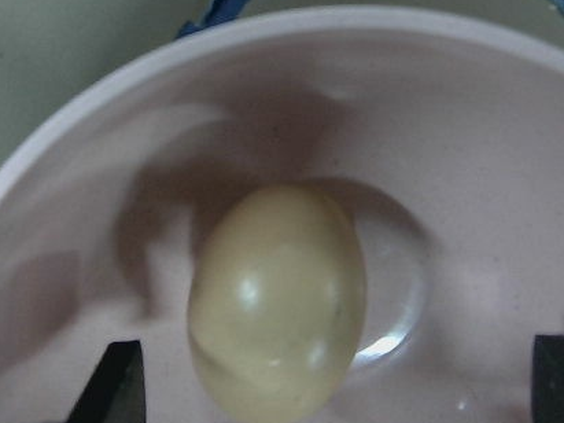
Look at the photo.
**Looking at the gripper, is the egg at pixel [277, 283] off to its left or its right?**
left

